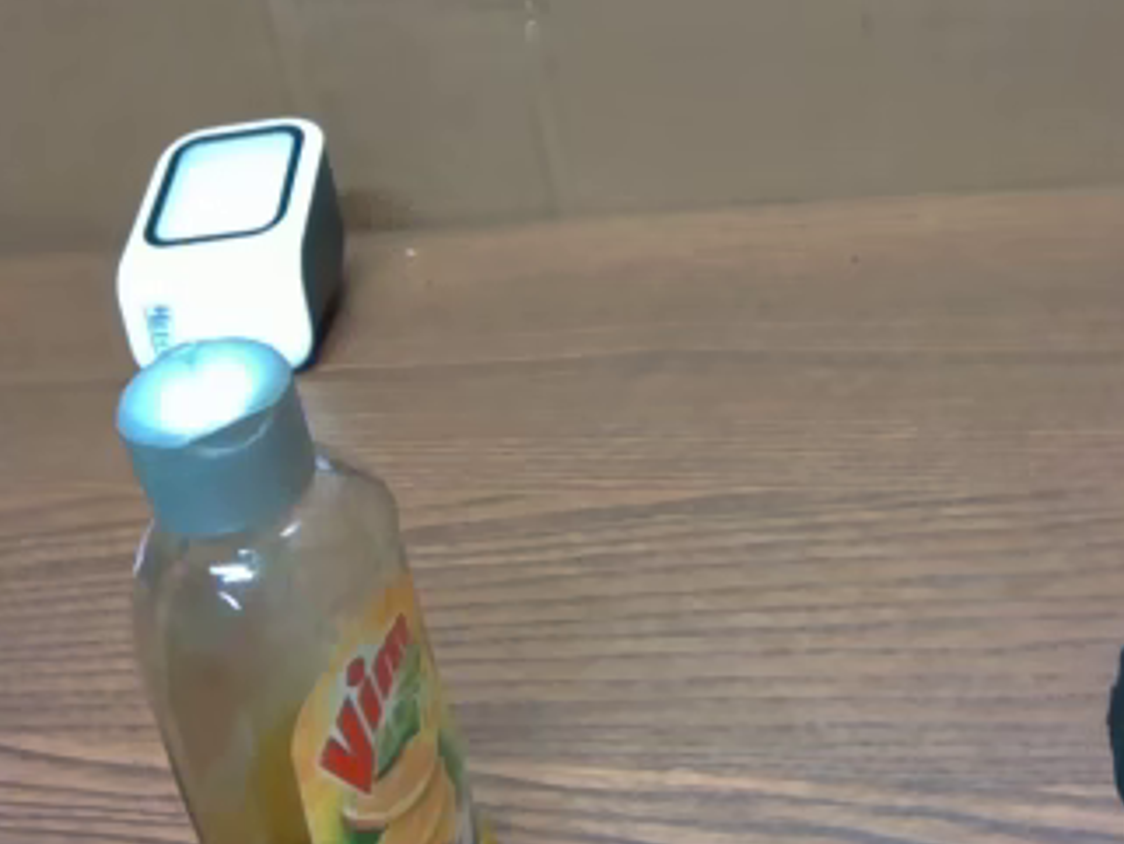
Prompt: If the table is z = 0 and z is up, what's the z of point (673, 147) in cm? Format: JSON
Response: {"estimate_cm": 3.6}

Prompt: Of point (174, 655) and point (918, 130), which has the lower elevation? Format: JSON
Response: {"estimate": "point (918, 130)"}

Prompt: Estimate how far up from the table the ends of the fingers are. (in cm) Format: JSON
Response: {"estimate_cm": 18.6}

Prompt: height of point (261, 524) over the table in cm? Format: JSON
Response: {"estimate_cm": 13.3}

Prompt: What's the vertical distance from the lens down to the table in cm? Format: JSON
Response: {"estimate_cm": 25.8}

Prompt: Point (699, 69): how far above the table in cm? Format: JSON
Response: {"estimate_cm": 8.0}

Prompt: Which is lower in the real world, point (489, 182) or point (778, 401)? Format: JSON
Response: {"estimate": "point (778, 401)"}

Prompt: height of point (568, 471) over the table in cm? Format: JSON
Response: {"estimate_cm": 0.0}

